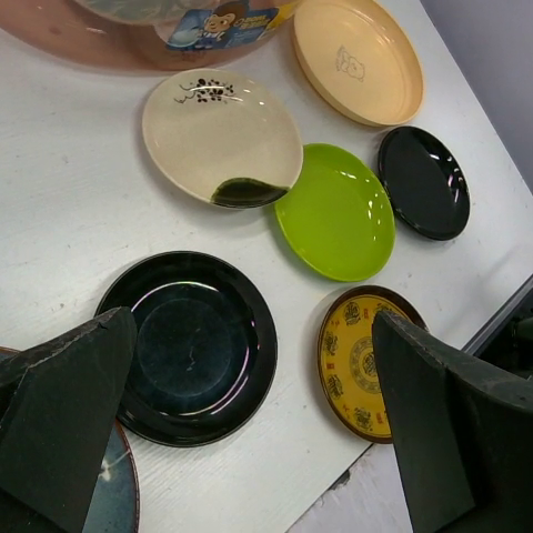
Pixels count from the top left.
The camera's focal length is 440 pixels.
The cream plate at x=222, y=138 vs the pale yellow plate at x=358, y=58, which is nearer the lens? the cream plate
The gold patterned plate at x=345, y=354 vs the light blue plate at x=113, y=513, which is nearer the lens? the light blue plate
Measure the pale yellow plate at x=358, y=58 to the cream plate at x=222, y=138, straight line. 25.3 centimeters
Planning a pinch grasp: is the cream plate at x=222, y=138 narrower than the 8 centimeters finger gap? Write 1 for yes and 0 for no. 0
